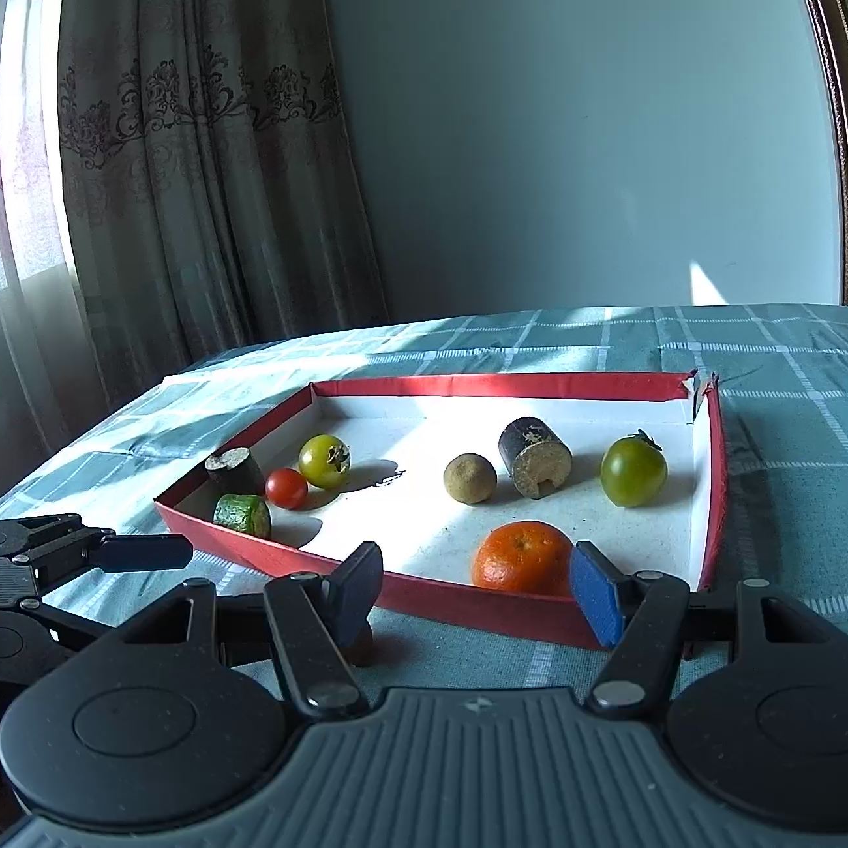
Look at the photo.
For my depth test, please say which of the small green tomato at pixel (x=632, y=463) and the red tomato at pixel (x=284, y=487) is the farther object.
red tomato
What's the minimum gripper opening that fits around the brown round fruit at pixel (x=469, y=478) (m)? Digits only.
0.029
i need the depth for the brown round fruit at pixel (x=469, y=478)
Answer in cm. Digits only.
26.0
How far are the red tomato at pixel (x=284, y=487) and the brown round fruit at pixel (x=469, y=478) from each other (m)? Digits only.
0.118
